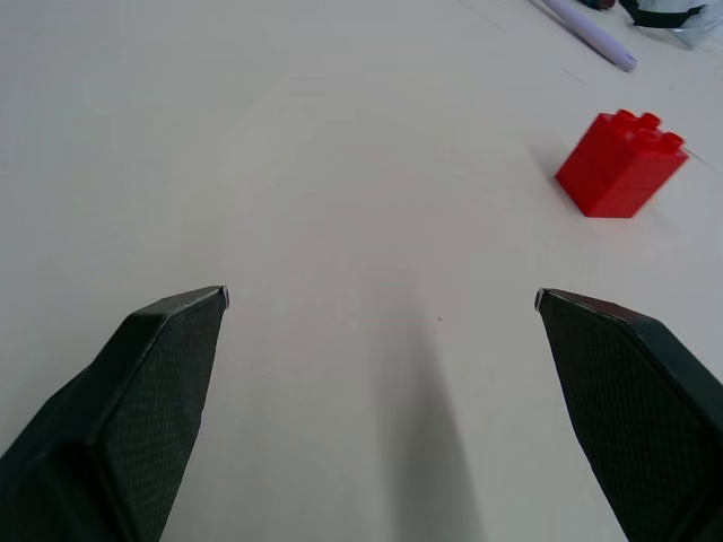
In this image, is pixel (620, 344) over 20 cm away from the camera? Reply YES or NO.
NO
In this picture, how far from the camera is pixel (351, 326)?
13.4 cm
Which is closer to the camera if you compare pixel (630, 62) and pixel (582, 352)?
pixel (582, 352)
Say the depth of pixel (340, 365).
12.4 cm
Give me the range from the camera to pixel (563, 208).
20.4 cm
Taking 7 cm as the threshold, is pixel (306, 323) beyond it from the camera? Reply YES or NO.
YES
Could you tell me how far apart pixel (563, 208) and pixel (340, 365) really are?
13.8 cm
